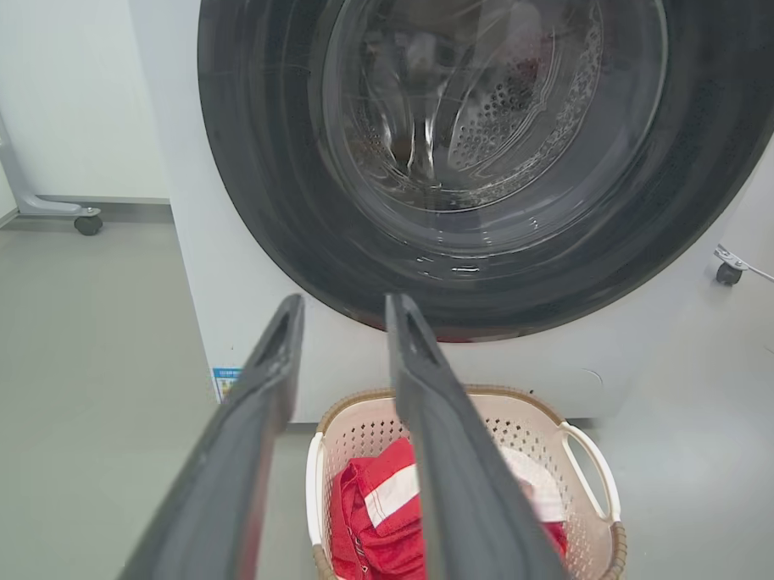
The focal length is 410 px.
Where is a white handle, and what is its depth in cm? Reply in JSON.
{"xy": [610, 517], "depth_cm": 39.3}
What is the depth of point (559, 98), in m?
0.388
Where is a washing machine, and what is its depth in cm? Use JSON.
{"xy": [467, 138], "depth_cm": 41.6}
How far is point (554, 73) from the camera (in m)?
0.374
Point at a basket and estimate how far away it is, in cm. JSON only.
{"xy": [362, 426], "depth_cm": 52.8}
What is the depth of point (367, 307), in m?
0.447
